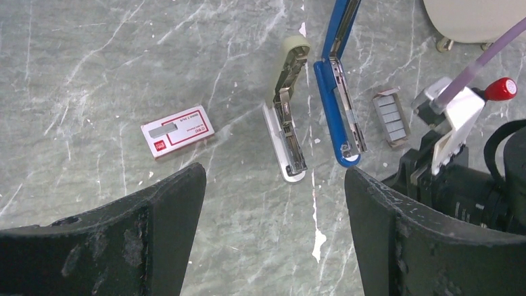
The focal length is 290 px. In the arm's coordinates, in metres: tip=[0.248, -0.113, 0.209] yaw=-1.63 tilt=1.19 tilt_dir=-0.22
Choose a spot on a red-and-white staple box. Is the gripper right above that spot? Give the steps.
Red-and-white staple box: pixel (177, 130)
Going straight down, the gripper lands at: (214, 195)
Error right in the image ≈ -0.047 m
Error up in the image ≈ 0.065 m
Image right, in the arm's axes = (cos(yaw), sin(yaw)) = (cos(-1.63), sin(-1.63)) = (-0.059, -0.998)
Image up, in the arm's axes = (-sin(yaw), cos(yaw)) = (0.998, -0.059)
Move = error right · image right + error up · image up = -0.047 · (-0.059, -0.998) + 0.065 · (0.998, -0.059) = (0.068, 0.043) m
New position = tip + move = (0.248, -0.113) + (0.068, 0.043) = (0.316, -0.070) m
Distance to move = √(0.068² + 0.043²) = 0.080 m
Lined up (within 0.02 m)? 0.080 ≥ 0.02, so no
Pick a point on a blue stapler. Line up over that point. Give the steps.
Blue stapler: pixel (340, 107)
Going straight down, the gripper lands at: (214, 195)
Error right in the image ≈ 0.152 m
Error up in the image ≈ 0.120 m
Image right, in the arm's axes = (cos(yaw), sin(yaw)) = (cos(-1.63), sin(-1.63)) = (-0.059, -0.998)
Image up, in the arm's axes = (-sin(yaw), cos(yaw)) = (0.998, -0.059)
Move = error right · image right + error up · image up = 0.152 · (-0.059, -0.998) + 0.120 · (0.998, -0.059) = (0.111, -0.159) m
New position = tip + move = (0.248, -0.113) + (0.111, -0.159) = (0.359, -0.272) m
Distance to move = √(0.111² + (-0.159)²) = 0.194 m
Lined up before the move (within 0.02 m)? 0.194 ≥ 0.02, so no
